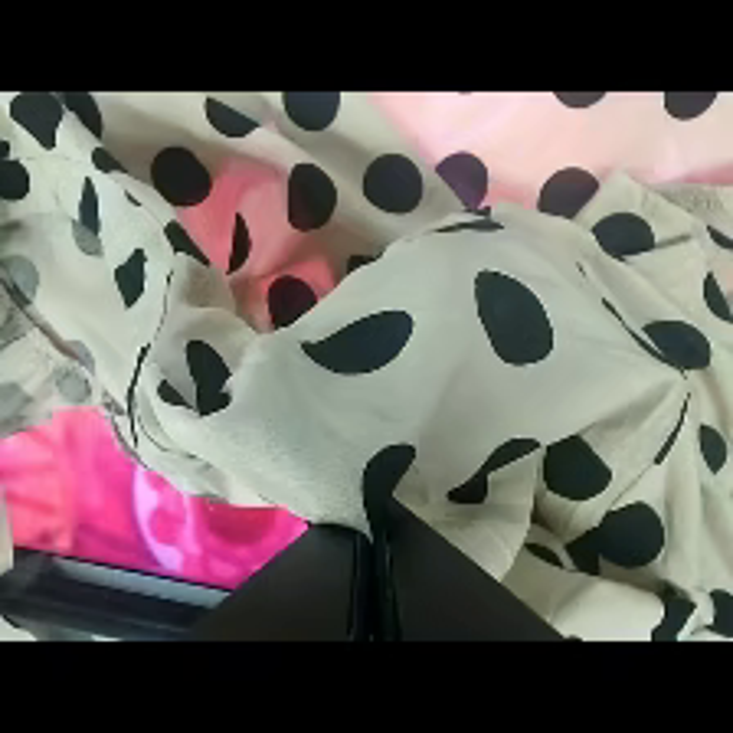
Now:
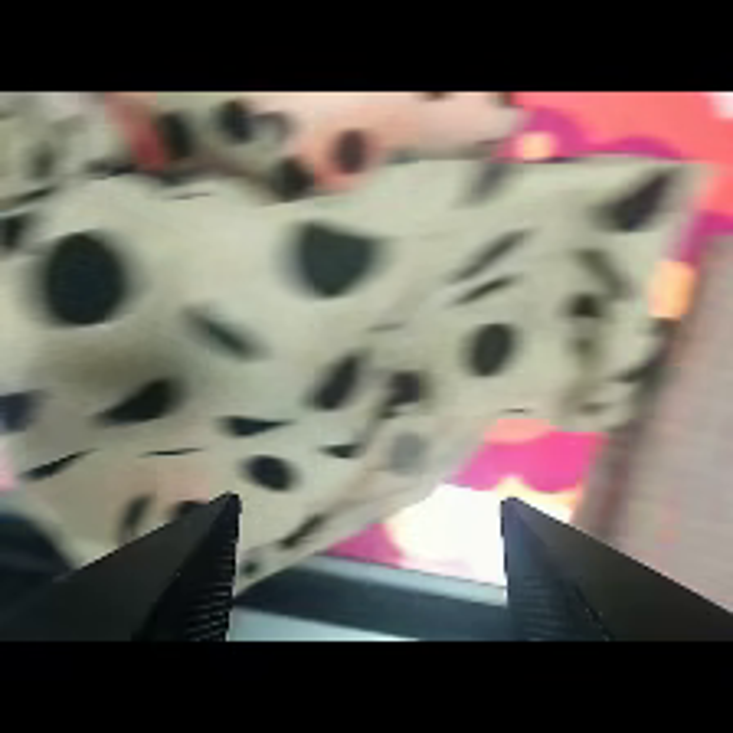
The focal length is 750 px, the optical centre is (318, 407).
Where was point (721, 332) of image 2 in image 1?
out of view
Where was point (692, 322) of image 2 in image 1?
out of view
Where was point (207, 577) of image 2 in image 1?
on the gripper
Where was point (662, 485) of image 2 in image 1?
out of view
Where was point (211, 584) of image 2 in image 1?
on the gripper
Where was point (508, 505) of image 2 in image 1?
on the gripper
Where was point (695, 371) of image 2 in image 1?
out of view
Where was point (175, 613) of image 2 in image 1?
on the gripper
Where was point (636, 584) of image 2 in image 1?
on the gripper
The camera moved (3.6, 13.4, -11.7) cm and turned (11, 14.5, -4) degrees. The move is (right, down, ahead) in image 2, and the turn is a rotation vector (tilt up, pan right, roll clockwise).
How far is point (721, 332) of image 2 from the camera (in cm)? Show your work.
Match in image 1: out of view, so can't triangulate
Depth ≈ 40.9 cm
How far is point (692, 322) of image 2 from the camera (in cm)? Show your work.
Match in image 1: out of view, so can't triangulate
Depth ≈ 41.6 cm
